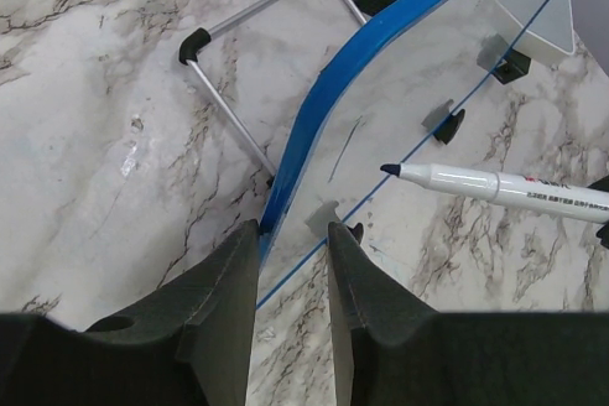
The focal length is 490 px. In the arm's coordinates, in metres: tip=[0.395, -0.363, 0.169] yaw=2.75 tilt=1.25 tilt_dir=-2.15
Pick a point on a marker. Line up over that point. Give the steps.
Marker: at (581, 203)
Spot straight below the gripper: (174, 280)
Gap right in the image ~ 0.073 m
Gap up in the image ~ 0.007 m
Image right, in the arm's axes = (cos(yaw), sin(yaw)) = (cos(2.75), sin(2.75)) = (-0.924, 0.382)
Image up, in the arm's axes = (-sin(yaw), cos(yaw)) = (-0.382, -0.924)
Move = gap right * image right + gap up * image up = 0.073 * (-0.924, 0.382) + 0.007 * (-0.382, -0.924) = (-0.070, 0.021) m
Target = tip + move = (0.395, -0.363) + (-0.070, 0.021) = (0.325, -0.342) m
Distance to move = sqrt((-0.070)**2 + 0.021**2) = 0.073 m
Lined up to begin with (within 0.02 m)? 0.073 >= 0.02, so no
